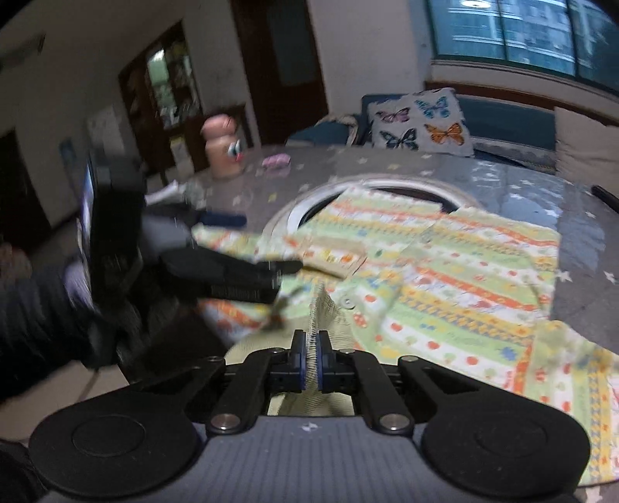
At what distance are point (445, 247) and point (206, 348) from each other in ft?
0.897

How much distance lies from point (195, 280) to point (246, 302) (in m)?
0.041

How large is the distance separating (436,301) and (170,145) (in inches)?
180.10

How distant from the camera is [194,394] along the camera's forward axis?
65 mm

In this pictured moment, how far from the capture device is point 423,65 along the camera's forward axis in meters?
1.659

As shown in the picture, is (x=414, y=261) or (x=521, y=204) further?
(x=521, y=204)

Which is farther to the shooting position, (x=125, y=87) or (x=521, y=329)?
(x=125, y=87)

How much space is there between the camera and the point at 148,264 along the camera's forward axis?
171mm

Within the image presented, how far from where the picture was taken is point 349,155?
638 millimetres

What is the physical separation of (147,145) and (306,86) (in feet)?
9.857

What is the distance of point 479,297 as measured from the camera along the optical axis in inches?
9.08

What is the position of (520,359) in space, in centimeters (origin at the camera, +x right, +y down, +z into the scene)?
(15.8, 6.8, 16.5)

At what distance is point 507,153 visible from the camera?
1371mm

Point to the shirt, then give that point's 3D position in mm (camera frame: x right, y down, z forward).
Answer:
[444,271], at (137, 3, 270)

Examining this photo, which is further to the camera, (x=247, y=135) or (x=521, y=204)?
(x=247, y=135)

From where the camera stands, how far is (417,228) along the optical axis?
348mm

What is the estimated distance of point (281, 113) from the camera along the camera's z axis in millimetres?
2618

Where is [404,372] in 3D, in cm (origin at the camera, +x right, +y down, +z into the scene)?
(3.0, 3.3, 8.3)
